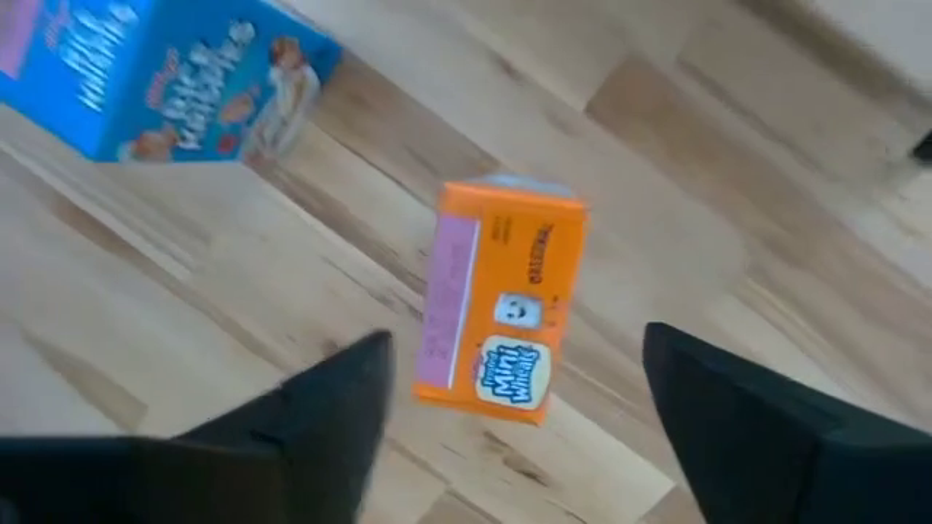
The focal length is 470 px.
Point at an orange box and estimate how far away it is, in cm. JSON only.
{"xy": [510, 239], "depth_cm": 13.6}
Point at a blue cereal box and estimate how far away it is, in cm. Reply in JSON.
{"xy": [160, 80], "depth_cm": 15.7}
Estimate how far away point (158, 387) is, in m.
0.314
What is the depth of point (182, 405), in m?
0.314
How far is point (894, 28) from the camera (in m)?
0.177
